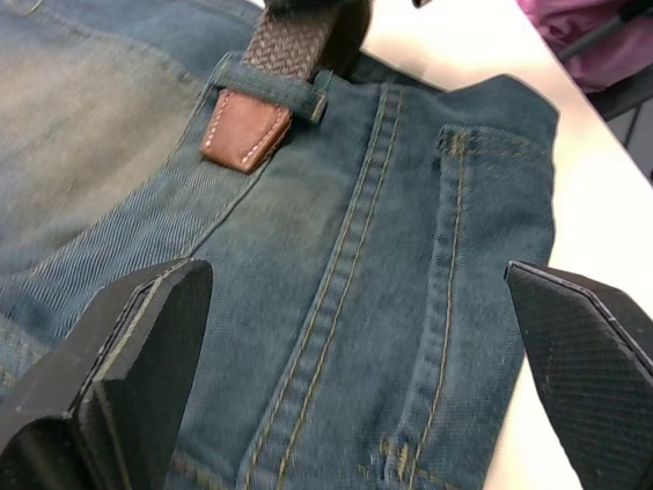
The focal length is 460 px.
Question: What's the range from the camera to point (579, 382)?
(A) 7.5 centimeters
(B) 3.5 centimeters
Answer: A

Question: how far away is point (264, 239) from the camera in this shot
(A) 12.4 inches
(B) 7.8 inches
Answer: B

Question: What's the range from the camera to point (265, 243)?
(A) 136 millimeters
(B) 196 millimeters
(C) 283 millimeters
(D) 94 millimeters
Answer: B

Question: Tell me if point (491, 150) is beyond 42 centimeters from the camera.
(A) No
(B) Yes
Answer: A

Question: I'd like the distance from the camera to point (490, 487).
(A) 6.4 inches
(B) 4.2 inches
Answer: A

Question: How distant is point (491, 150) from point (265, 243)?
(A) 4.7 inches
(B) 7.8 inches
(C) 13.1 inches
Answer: A

